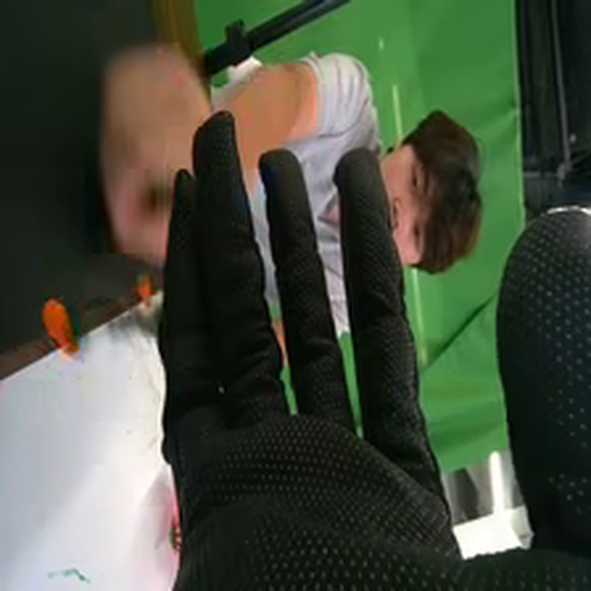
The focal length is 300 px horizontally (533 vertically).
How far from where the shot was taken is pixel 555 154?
117.1 cm

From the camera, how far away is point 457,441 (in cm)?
111.4

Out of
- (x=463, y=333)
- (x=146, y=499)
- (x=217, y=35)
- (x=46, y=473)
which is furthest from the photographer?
(x=463, y=333)

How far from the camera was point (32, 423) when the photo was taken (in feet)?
0.465

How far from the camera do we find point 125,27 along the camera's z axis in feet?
0.813

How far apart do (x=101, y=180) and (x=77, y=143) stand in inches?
0.73

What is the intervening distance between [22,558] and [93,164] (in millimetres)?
134

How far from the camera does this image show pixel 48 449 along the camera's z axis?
0.146m

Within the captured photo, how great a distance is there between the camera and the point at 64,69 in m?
0.187

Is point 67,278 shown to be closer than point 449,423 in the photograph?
Yes

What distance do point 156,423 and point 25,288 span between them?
9.9cm

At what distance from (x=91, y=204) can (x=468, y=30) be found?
0.949 metres

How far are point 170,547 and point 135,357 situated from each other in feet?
0.269

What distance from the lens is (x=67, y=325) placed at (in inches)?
6.50

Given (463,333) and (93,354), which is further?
(463,333)

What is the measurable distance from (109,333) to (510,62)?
1029 mm

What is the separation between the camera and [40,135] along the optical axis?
0.166 meters

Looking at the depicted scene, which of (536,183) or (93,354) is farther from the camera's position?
(536,183)

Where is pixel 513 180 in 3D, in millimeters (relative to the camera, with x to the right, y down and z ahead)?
(670, -198, 921)

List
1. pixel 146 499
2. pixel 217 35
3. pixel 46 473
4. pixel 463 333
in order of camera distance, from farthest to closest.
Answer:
pixel 463 333, pixel 217 35, pixel 146 499, pixel 46 473

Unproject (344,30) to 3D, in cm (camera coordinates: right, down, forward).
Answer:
(12.8, -41.2, 82.5)

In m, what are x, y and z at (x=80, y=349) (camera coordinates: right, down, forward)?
(-0.126, 0.018, 0.171)

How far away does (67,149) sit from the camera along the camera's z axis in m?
0.181
